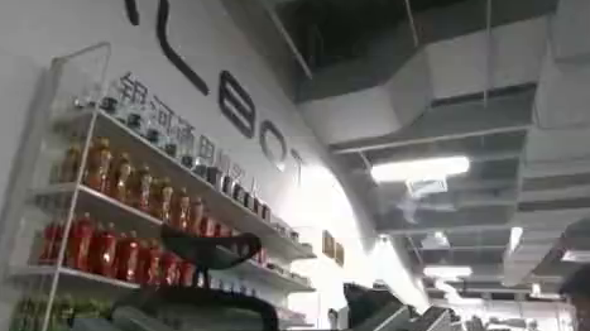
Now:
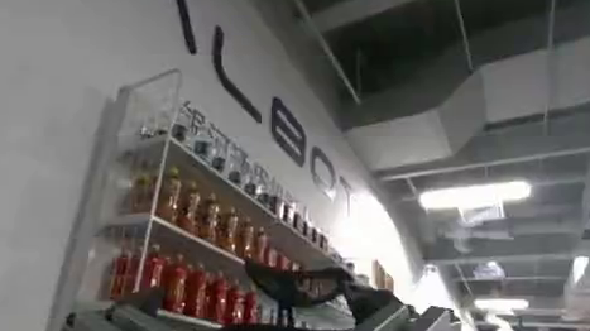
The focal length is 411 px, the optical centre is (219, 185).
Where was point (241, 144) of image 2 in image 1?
[186, 116]
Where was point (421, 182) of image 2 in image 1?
[373, 156]
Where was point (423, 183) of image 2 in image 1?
[376, 157]
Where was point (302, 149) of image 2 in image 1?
[251, 122]
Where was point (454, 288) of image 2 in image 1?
[406, 257]
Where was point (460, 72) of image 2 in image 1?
[407, 50]
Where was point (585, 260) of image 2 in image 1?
[520, 231]
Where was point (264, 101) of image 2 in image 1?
[212, 73]
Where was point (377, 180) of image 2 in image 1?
[329, 153]
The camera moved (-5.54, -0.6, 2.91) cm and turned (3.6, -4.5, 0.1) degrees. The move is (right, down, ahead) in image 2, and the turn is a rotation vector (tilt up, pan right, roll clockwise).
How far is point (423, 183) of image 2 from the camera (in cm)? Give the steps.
Same point in image 1: (376, 157)
Lens distortion: small
With the camera's turn undone = (376, 157) rotated by (-3.6, 4.5, -0.1) degrees = (414, 182)
Disparity in x = 414 − 423 = -9 px, too small to triangulate
Depth ≈ 234.3 cm
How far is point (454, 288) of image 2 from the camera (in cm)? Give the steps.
Same point in image 1: (406, 257)
Lens distortion: small
With the camera's turn undone = (406, 257) rotated by (-3.6, 4.5, -0.1) degrees = (450, 287)
Disparity in x = 450 − 454 = -4 px, too small to triangulate
Depth ≈ 265.6 cm
